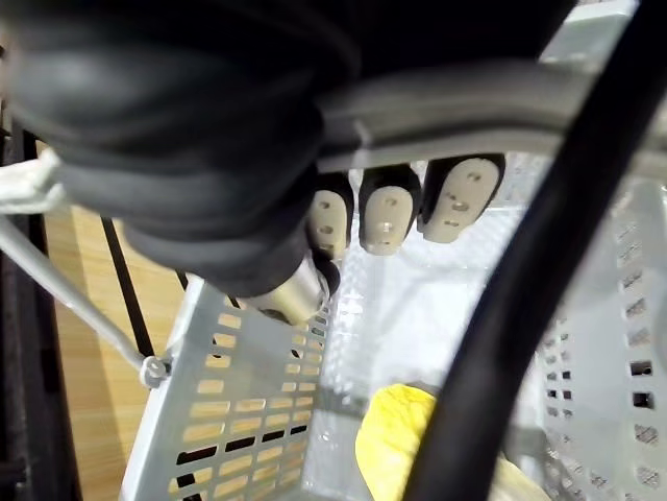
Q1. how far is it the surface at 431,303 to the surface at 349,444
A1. It's about 6.4 in.

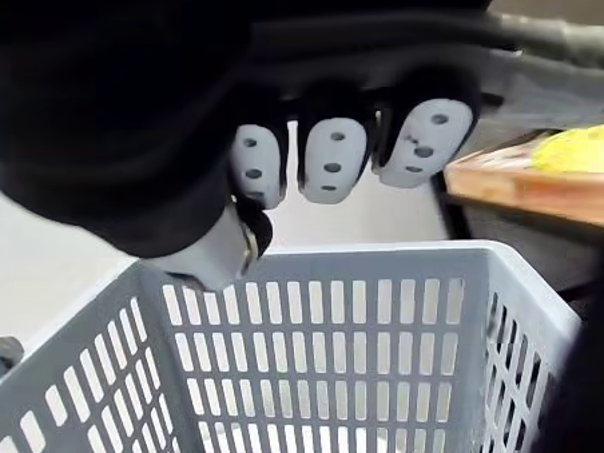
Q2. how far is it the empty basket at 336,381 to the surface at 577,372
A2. It's about 7.6 in.

